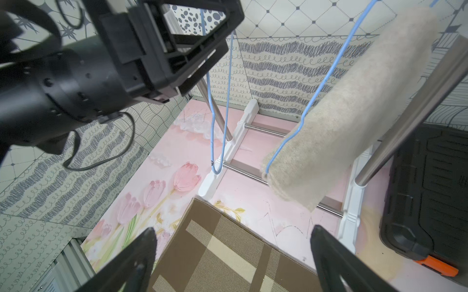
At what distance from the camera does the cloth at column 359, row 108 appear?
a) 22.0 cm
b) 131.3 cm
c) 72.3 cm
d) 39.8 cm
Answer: a) 22.0 cm
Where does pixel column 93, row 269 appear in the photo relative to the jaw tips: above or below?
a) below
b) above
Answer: a) below
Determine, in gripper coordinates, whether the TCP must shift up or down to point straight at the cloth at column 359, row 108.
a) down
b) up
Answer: b) up
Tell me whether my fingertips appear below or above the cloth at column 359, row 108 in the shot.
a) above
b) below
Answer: b) below
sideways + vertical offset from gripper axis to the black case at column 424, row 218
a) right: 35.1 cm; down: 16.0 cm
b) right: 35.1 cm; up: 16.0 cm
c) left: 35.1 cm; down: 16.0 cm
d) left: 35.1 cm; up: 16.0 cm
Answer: a) right: 35.1 cm; down: 16.0 cm
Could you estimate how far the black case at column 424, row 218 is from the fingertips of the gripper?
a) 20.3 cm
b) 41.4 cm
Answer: b) 41.4 cm
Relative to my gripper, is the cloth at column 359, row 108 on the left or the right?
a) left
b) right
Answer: b) right
